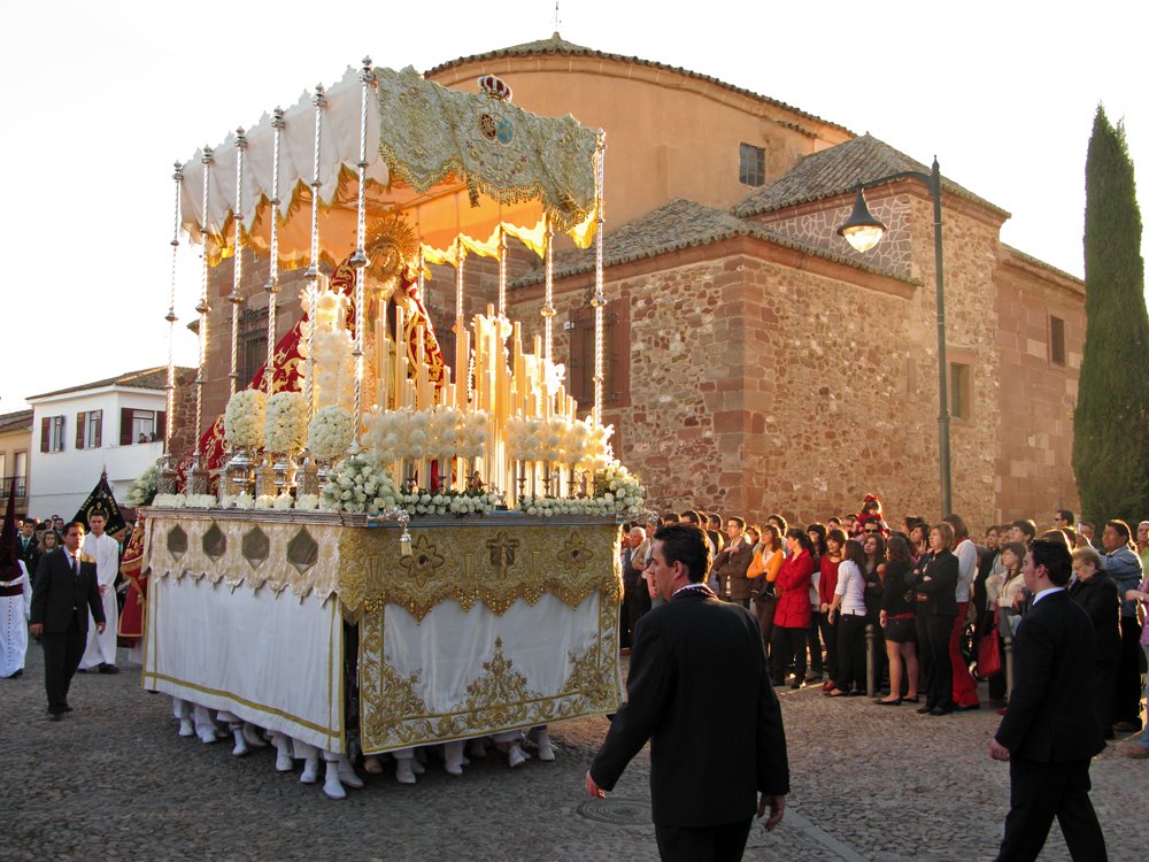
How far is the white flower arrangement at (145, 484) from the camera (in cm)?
944.5
